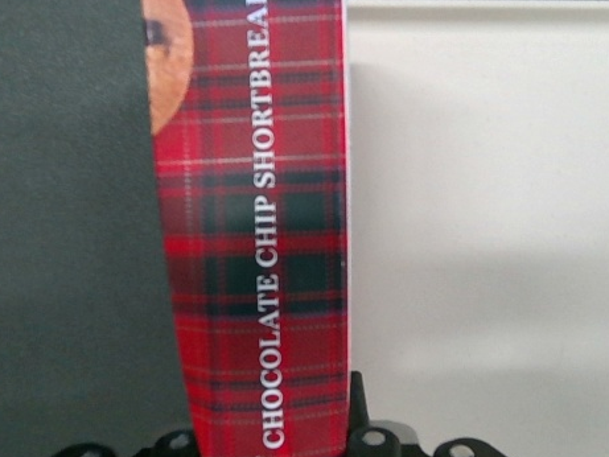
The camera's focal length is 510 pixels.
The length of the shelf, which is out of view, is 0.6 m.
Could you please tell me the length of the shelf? The shelf is 0.6 m long.
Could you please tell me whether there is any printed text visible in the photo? Yes, there is.
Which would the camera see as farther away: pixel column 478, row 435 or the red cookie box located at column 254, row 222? It would be pixel column 478, row 435.
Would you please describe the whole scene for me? A red tartan box of chocolate chip shortbread stands upright near the middle, with white lettering running up its side and part of a cookie picture at the upper left. A dark surface is on the left and a pale, off-white surface is on the right. Black gripper parts with metal fasteners show along the bottom edge.
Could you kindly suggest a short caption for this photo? Tartan shortbread box above a black gripper
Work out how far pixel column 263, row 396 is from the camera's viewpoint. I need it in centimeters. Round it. Roughly 11 cm.
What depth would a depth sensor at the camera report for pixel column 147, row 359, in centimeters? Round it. Close to 22 cm.
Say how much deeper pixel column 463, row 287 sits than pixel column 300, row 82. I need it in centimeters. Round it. Pixel column 463, row 287 is farther by 12 cm.
